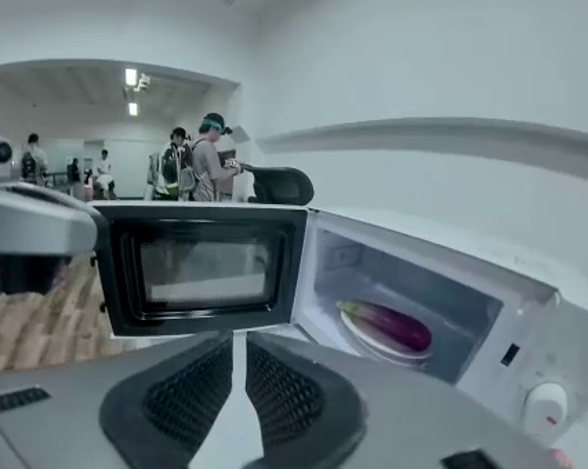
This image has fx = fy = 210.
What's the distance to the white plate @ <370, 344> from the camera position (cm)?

32.9

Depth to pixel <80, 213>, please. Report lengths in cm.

8.0

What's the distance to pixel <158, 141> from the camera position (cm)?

385.3

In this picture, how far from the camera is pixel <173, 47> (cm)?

144.8

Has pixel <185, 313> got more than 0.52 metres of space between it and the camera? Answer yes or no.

No.

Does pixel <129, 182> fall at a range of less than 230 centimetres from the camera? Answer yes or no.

No.

